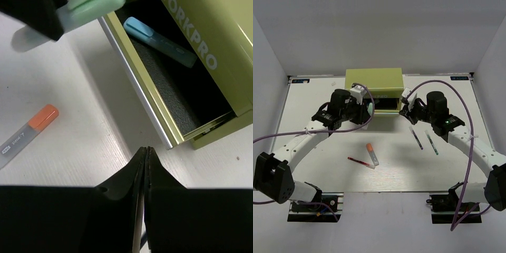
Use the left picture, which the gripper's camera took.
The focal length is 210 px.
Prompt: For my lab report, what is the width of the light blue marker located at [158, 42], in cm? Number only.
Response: 2

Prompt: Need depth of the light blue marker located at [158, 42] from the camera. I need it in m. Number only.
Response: 0.30

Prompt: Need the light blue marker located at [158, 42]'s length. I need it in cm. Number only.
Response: 12

